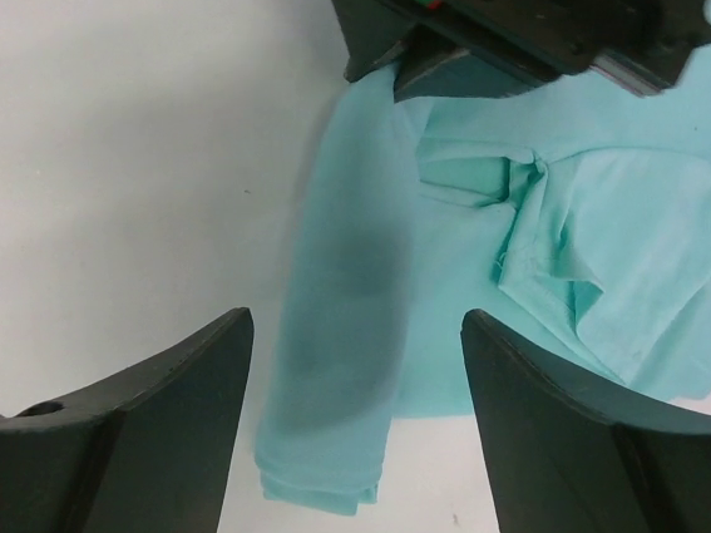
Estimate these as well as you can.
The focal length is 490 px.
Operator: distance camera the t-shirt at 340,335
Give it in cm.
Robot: About 16.9 centimeters.
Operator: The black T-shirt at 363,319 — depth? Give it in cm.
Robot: Not in view.
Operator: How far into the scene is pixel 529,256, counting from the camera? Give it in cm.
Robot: About 22.4 centimeters.
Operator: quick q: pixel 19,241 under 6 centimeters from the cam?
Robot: Nope.
